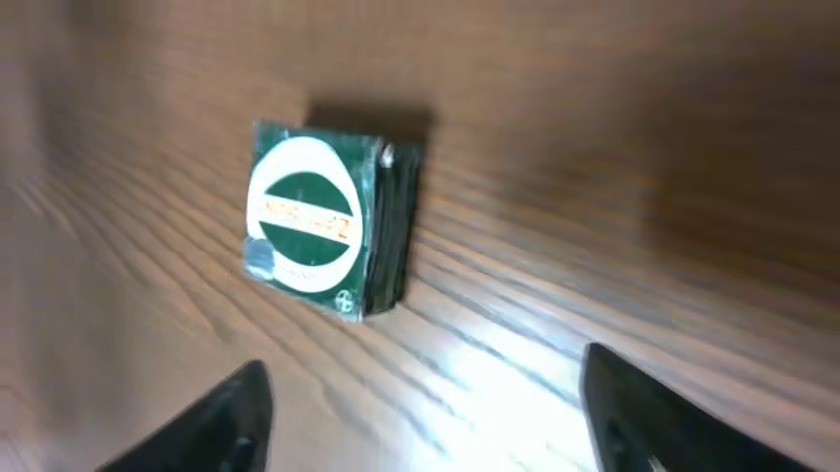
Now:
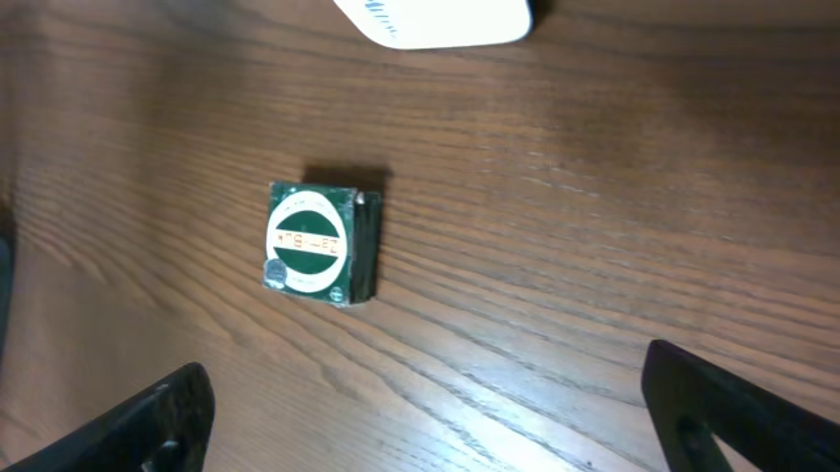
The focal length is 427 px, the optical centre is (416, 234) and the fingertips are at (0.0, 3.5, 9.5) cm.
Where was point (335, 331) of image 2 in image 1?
[343, 342]
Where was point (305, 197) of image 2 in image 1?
[304, 149]
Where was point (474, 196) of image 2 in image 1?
[570, 163]
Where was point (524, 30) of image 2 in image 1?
out of view
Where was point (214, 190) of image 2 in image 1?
[192, 131]
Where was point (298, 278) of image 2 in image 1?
[291, 269]
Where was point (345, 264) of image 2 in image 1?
[360, 257]
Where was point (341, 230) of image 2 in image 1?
[356, 205]
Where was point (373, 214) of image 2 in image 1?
[406, 180]
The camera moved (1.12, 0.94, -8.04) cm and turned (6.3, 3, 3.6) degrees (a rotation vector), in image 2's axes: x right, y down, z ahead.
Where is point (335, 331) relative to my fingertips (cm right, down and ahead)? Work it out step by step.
Same point in image 1: (343, 342)
Lens distortion: small
Corrected for the turn = (343, 342) rotated by (-6.3, -3, -3.6) degrees = (326, 400)
Parallax in y = 400 − 331 = 69 px
Pixels from centre = 400 − 234 = 166 px
Depth = (focal length × move down − pixels from centre × move ahead) ÷ parallax = (427 × 0.94 − 166 × (-8.04)) ÷ 69 = (401.38 − (-1334.64)) ÷ 69 = 1736.02 ÷ 69 = 25.2 cm
Right of the camera = (x − centre x) × depth ÷ focal length = (335 − 416) × 25.2 ÷ 427 = -4.8 cm
Down from the camera = (y − centre y) × depth ÷ focal length = (331 − 234) × 25.2 ÷ 427 = 5.7 cm
Offset = (right, down, depth) − fingertips = (-4.8, 5.7, 25.2) − (0.0, 3.5, 9.5) = (-4.8, 2.2, 15.7) cm
Would closing now pinch that exact spot? no
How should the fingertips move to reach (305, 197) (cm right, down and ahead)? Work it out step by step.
Same point in image 1: (304, 149)
Lens distortion: small
Corrected for the turn = (304, 149) rotated by (-6.3, -3, -3.6) degrees = (278, 204)
Parallax in x = 278 − 305 = -27 px
Pixels from centre = 278 − 416 = -138 px
Depth = (focal length × move right − pixels from centre × move ahead) ÷ parallax = (427 × 1.12 − (-138) × (-8.04)) ÷ (-27) = (478.24 − 1109.52) ÷ (-27) = -631.28 ÷ (-27) = 23.4 cm
Right of the camera = (x − centre x) × depth ÷ focal length = (305 − 416) × 23.4 ÷ 427 = -6.1 cm
Down from the camera = (y − centre y) × depth ÷ focal length = (197 − 234) × 23.4 ÷ 427 = -2.0 cm
Offset = (right, down, depth) − fingertips = (-6.1, -2.0, 23.4) − (0.0, 3.5, 9.5) = (-6.1, -5.5, 13.9) cm
Would closing now pinch that exact spot? no
